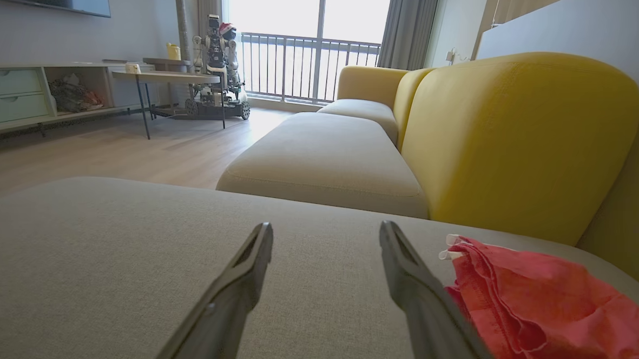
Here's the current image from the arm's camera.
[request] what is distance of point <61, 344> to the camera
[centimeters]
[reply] 21 cm
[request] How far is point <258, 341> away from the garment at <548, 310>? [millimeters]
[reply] 255 mm
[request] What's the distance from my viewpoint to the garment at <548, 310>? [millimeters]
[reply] 227 mm
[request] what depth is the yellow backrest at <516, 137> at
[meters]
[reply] 0.50 m
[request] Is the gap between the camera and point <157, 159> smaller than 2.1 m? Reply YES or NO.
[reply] YES
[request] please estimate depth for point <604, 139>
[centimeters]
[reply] 44 cm
